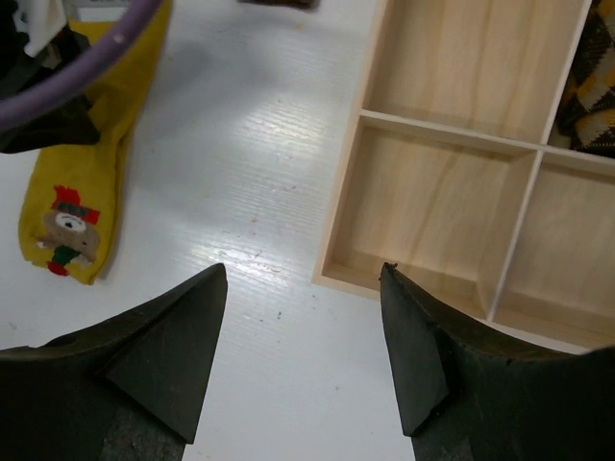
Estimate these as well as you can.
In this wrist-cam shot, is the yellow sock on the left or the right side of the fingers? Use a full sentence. To bring the tool in line with the yellow sock, nudge it left.
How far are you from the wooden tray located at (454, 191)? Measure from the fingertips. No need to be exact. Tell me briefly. Distance from the fingertips to the wooden tray: 165mm.
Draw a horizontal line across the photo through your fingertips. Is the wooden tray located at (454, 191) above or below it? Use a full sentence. The wooden tray located at (454, 191) appears above the fingertips in the photo.
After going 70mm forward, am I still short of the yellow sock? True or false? True.
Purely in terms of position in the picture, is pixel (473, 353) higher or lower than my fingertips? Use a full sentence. In the picture, pixel (473, 353) appears lower than the fingertips.
